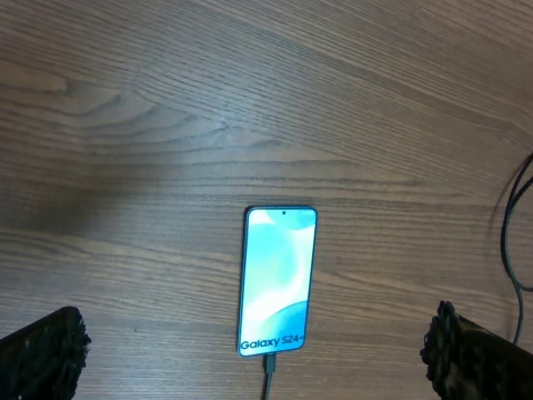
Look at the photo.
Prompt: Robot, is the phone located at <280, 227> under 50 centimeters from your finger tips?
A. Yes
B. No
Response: A.

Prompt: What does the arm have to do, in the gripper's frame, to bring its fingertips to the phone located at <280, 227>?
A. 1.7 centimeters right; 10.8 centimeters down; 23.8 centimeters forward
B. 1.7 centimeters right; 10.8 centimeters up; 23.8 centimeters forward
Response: A.

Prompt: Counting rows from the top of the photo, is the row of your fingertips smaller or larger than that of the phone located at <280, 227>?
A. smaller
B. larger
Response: B.

